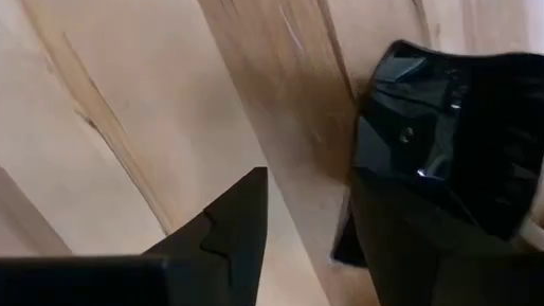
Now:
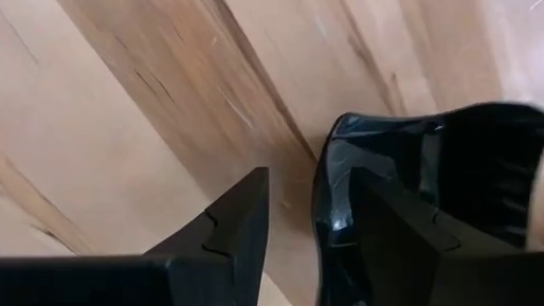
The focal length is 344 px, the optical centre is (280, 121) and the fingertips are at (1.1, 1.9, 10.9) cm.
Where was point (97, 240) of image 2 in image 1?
[134, 140]
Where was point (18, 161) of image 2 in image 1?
[75, 41]
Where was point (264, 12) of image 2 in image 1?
out of view
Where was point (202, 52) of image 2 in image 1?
out of view
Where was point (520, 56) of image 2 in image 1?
out of view
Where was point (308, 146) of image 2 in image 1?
[349, 82]
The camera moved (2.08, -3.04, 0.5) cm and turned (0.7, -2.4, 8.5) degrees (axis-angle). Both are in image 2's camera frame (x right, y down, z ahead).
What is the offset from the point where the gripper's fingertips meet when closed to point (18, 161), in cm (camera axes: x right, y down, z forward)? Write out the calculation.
Same point in image 1: (75, 41)
Lens distortion: small
Corrected for the turn = (75, 41) rotated by (-0.7, 2.4, -8.5) degrees = (86, 77)
Disparity in y = 77 − 161 = -84 px
Pixels from centre = 77 − 121 = -44 px
Depth = (focal length × move down − pixels from centre × move ahead) / disparity = (344 × (-3.04) − (-44) × 0.5) / (-84) = (-1045.76 − (-22)) / (-84) = -1023.76 / (-84) = 12.2 cm
Right of the camera = (x − centre x) × depth / focal length = (18 − 280) × 12.2 / 344 = -9.3 cm
Down from the camera = (y − centre y) × depth / focal length = (161 − 121) × 12.2 / 344 = 1.4 cm
Offset = (right, down, depth) − fingertips = (-9.3, 1.4, 12.2) − (1.1, 1.9, 10.9) = (-10.4, -0.5, 1.3) cm
Between the fingers? no
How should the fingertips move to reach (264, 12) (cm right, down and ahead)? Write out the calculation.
Same point in image 1: out of view, so can't triangulate
Depth by eye ≈ 11.9 cm
Right of the camera = (x − centre x) × depth / focal length = (264 − 280) × 11.9 / 344 = -0.6 cm
Down from the camera = (y − centre y) × depth / focal length = (12 − 121) × 11.9 / 344 = -3.8 cm
Offset = (right, down, depth) − fingertips = (-0.6, -3.8, 11.9) − (1.1, 1.9, 10.9) = (-1.7, -5.7, 1.0) cm
Between the fingers? no
